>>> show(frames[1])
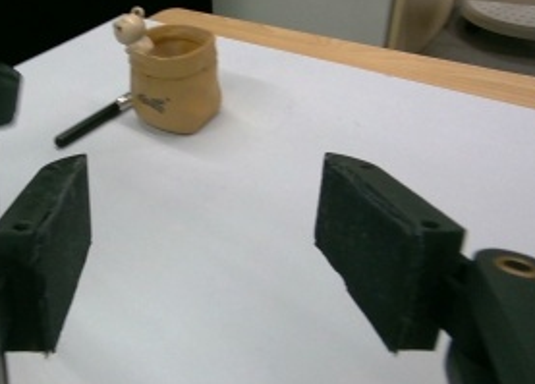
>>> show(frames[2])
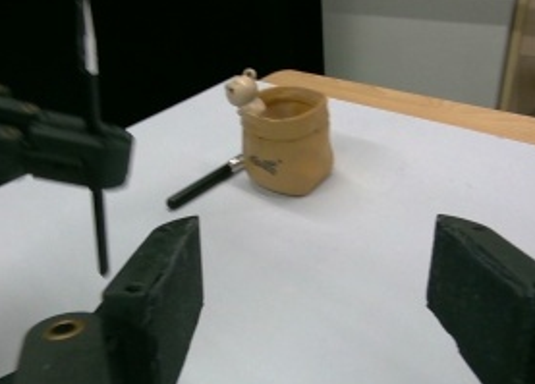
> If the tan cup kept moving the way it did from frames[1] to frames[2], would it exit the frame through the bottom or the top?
the bottom
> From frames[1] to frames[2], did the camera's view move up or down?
up
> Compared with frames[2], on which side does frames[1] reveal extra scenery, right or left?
right
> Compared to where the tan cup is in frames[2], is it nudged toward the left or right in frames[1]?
left
